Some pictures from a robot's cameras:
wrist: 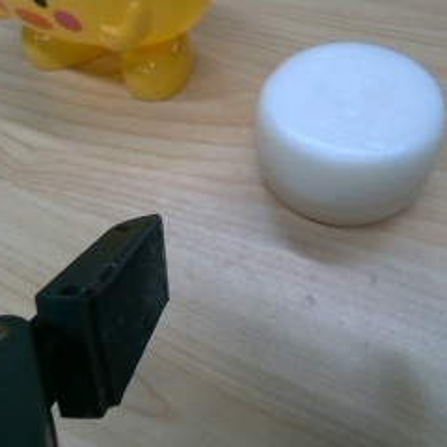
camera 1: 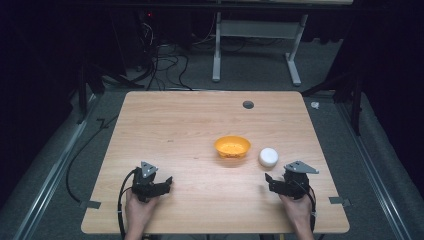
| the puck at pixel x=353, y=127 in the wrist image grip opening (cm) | 5.9 |
